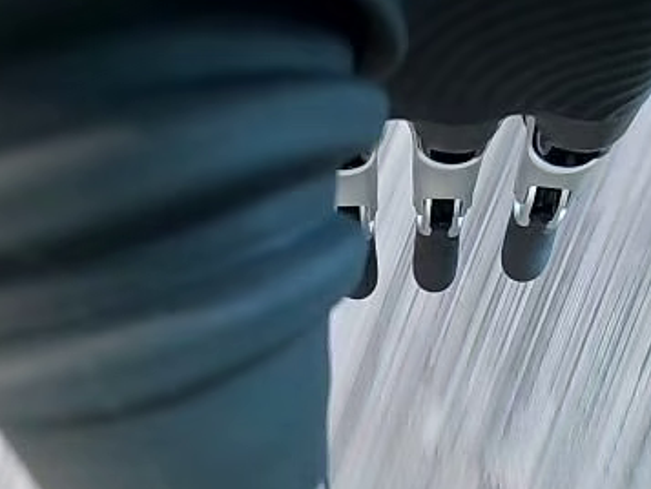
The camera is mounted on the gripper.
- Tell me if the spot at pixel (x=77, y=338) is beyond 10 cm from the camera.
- nope
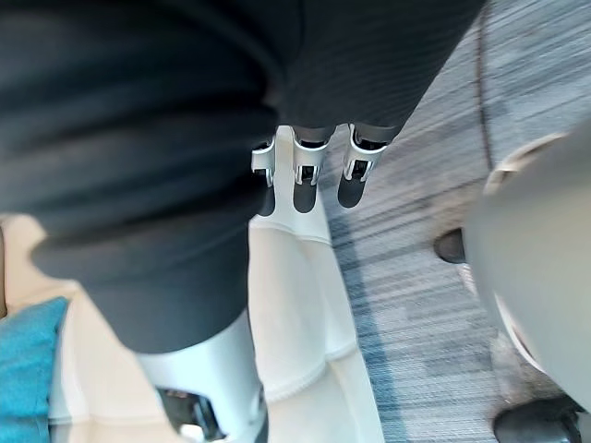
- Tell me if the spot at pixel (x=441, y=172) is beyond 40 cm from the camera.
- yep
